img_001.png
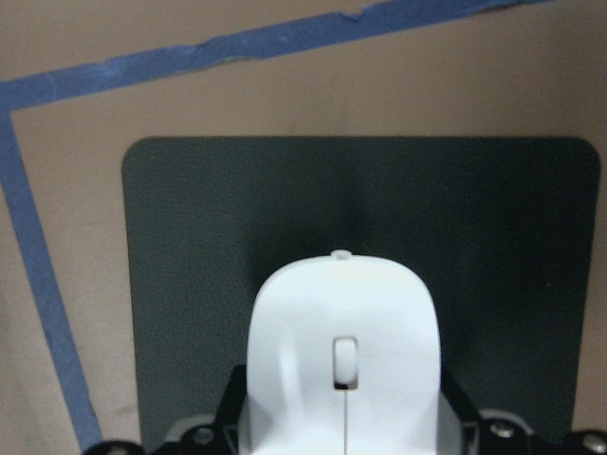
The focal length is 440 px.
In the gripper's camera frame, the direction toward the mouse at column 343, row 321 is up.
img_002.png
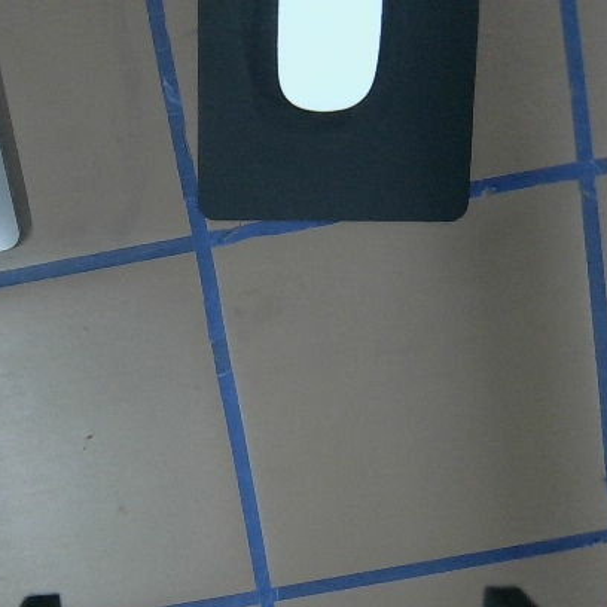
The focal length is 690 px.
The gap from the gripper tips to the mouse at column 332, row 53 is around 0.33 m.
